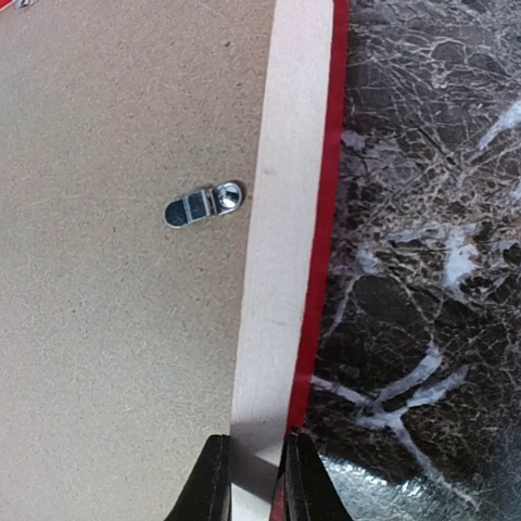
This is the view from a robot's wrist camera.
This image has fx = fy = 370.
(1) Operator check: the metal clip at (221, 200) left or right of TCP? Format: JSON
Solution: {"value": "left"}
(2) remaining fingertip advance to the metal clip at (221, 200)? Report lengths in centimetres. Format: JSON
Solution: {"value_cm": 4.1}
